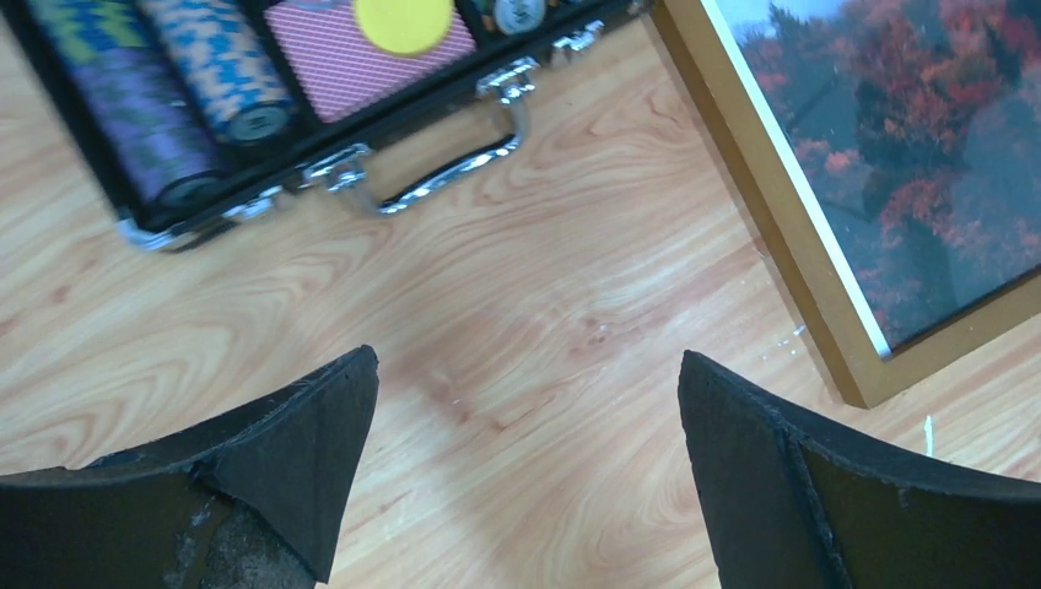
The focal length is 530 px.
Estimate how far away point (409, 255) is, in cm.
29.5
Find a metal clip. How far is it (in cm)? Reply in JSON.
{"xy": [572, 46], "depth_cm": 26.9}
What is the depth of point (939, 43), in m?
0.315
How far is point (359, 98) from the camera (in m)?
0.272
